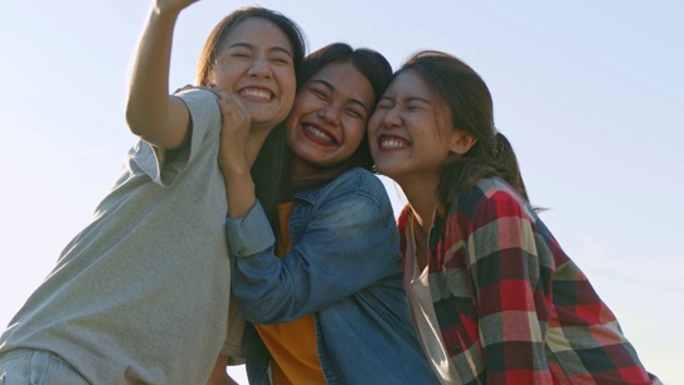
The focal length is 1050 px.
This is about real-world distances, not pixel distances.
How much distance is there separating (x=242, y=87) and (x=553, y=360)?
1.65m

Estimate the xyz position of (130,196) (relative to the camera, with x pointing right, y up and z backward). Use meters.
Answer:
(-0.72, -0.01, -3.56)

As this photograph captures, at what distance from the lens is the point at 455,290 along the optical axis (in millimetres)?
4215

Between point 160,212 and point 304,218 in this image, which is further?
point 304,218

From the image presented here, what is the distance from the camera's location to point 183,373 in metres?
3.60

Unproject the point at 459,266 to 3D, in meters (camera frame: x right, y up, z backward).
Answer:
(0.47, -0.30, -4.22)

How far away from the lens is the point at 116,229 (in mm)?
3505

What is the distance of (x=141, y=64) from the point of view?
3.31m

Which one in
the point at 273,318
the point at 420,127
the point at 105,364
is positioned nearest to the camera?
the point at 105,364

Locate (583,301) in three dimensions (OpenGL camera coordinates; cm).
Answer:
(99, -45, -428)

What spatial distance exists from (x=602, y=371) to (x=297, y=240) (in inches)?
52.4

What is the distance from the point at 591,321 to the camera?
427 centimetres

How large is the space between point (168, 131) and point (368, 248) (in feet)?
3.72

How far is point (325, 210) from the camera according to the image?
4.21 metres

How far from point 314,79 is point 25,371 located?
6.60 ft

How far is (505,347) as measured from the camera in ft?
12.9

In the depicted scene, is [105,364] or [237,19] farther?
[237,19]

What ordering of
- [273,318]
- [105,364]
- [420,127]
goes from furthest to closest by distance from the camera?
[420,127], [273,318], [105,364]

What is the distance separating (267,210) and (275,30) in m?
0.76

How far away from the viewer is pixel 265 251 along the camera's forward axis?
3.87m

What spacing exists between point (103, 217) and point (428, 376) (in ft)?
4.94

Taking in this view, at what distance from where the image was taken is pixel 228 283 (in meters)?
3.83

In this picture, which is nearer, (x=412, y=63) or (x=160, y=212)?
(x=160, y=212)
